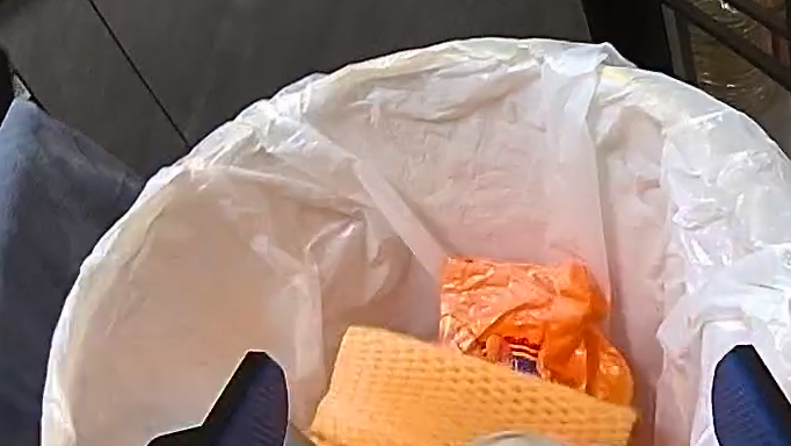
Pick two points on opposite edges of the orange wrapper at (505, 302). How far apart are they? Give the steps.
Real size ≈ 8.4 cm
Opposite edges: (442, 281), (610, 338)
Size in the image = √((610 − 442)² + (338 − 281)²) = 177 px
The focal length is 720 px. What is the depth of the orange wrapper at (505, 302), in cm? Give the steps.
Depth = focal length × real size ÷ size in the image = 720 × 8.4 ÷ 177 = 34.2 cm
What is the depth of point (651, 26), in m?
0.81
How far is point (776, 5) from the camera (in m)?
0.60
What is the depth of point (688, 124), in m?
0.22
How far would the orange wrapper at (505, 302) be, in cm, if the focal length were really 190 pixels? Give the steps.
Depth = focal length × real size ÷ size in the image = 190 × 8.4 ÷ 177 = 9.0 cm
